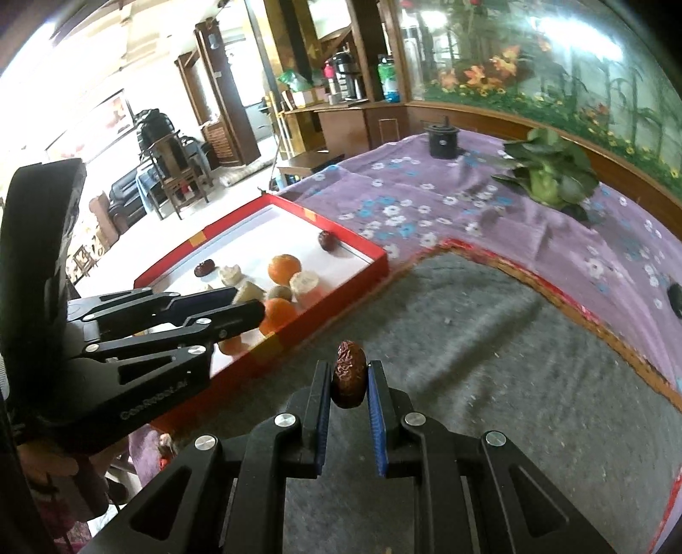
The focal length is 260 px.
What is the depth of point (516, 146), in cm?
26.5
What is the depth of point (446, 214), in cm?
30.5
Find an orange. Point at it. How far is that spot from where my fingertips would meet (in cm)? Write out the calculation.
Where the fingertips would meet: at (346, 375), depth ~ 12.9 cm
Orange: at (282, 266), depth ~ 24.8 cm
Ahead = object depth - fingertip depth = 24.8 - 12.9 = 11.9 cm
Right of the fingertips ~ -6.0 cm
Down from the fingertips ~ -7.2 cm
Straight-line distance = sqrt(ahead**2 + right**2 + down**2) = sqrt(11.9**2 + (-6.0)**2 + (-7.2)**2) = 15.1 cm
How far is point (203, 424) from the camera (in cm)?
17.7
